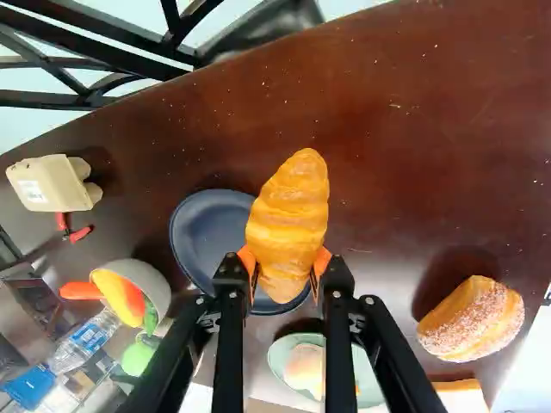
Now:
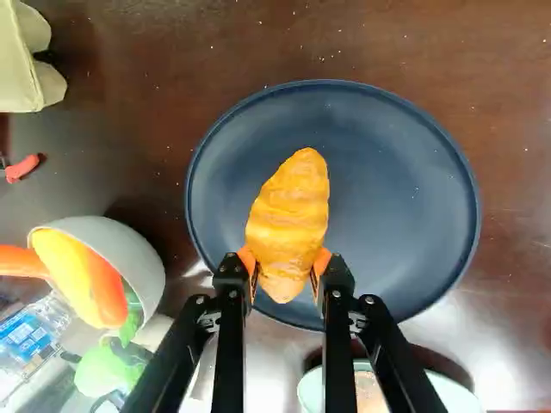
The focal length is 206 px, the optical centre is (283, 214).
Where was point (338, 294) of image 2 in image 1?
on the gripper
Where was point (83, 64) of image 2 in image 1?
[111, 181]
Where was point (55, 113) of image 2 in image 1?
[98, 204]
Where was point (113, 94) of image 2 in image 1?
[128, 194]
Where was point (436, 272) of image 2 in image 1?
hidden
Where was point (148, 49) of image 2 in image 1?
[142, 174]
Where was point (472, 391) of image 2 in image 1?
hidden
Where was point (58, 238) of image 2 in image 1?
[107, 275]
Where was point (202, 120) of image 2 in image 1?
[174, 203]
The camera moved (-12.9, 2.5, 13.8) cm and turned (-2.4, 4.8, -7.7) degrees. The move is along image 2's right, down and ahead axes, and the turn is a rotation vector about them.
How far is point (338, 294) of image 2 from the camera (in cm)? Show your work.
Match in image 1: it moves with the camera, so can't triangulate
Depth ≈ 12.7 cm
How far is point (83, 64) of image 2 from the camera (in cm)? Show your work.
Match in image 1: (111, 181)
Lens distortion: too large to triangulate
Depth ≈ 18.0 cm
